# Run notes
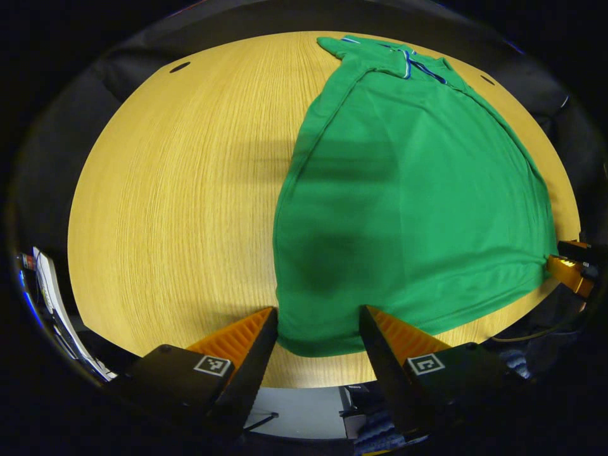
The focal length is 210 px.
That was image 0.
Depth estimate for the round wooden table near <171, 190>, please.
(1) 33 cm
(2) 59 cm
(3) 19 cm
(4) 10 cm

3

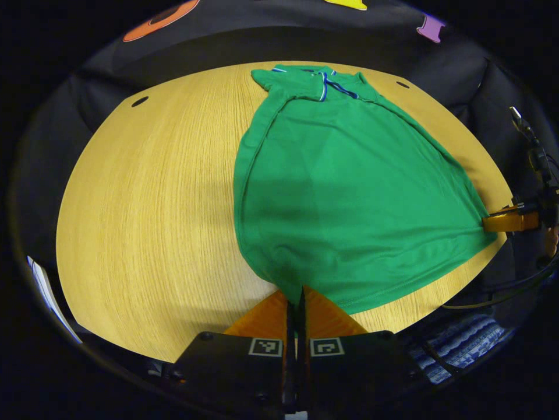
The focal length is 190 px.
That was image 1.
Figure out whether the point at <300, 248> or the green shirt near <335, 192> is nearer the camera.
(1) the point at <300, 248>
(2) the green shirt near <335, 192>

1

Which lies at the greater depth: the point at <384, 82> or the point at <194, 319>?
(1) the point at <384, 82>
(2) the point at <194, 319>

1

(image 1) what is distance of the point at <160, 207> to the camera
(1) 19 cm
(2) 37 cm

1

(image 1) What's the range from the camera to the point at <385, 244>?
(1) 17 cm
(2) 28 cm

1

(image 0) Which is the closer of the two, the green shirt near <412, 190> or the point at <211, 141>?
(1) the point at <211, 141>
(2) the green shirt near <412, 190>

2

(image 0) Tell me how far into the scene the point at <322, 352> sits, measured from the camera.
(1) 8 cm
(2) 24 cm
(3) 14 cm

3

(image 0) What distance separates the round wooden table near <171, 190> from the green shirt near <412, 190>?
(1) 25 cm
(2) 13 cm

1

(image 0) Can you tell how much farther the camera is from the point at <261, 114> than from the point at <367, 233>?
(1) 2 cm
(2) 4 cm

2

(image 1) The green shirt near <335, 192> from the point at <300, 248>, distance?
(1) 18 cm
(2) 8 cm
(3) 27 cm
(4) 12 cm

2

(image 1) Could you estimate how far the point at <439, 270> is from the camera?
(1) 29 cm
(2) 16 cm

2

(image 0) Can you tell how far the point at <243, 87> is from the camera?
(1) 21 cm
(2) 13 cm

1

